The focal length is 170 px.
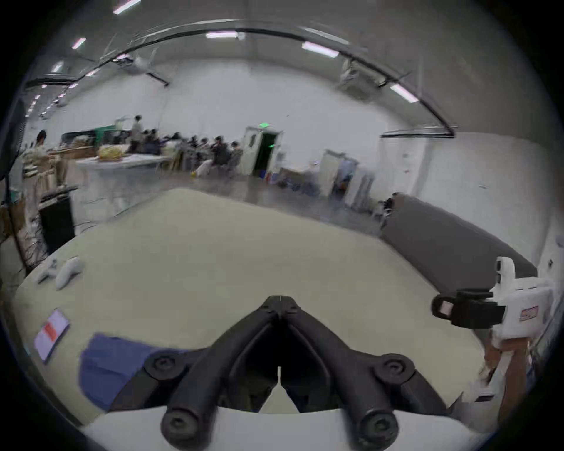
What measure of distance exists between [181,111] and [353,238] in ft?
27.902

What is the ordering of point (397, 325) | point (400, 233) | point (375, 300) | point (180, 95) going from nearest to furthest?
1. point (397, 325)
2. point (375, 300)
3. point (400, 233)
4. point (180, 95)

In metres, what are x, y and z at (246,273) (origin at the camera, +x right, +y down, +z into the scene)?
(-0.128, 0.170, 0.581)

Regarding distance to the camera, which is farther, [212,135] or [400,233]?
[212,135]

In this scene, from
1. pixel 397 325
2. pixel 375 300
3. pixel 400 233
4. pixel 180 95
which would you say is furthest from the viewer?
pixel 180 95

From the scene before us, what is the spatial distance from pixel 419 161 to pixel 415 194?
1643 mm

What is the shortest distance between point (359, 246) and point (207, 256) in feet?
3.692

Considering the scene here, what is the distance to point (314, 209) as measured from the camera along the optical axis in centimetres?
557.3

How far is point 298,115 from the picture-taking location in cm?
612.3

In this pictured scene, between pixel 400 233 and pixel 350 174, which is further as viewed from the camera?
pixel 350 174

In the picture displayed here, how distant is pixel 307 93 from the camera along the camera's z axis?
5722 millimetres

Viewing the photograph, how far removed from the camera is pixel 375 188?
24.602 ft

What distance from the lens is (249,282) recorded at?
0.537 metres

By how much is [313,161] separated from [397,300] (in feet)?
23.351

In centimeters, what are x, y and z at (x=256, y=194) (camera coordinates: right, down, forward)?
(-76.4, -93.3, 484.2)

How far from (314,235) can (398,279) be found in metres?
0.656

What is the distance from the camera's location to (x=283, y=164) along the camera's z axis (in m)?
6.909

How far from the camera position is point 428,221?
3.139 ft

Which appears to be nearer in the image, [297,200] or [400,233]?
[400,233]

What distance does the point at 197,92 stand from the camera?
527.0 cm

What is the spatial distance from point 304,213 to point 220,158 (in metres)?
2.854

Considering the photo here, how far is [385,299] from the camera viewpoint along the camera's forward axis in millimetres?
629

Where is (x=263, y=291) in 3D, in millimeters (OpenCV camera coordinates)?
(-61, 213, 516)
